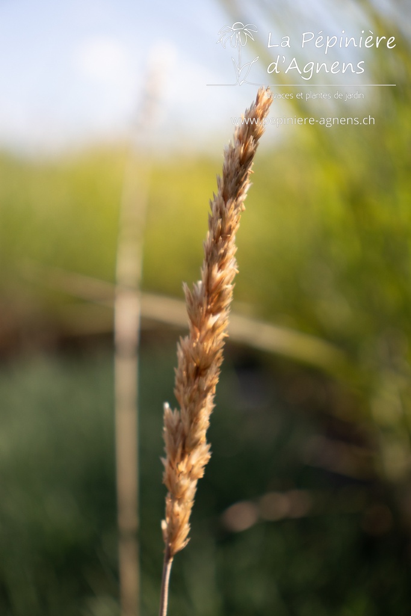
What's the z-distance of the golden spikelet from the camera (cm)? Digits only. 14.5
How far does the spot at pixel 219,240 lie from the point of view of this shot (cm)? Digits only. 14.2
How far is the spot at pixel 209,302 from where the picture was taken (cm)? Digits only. 14.4
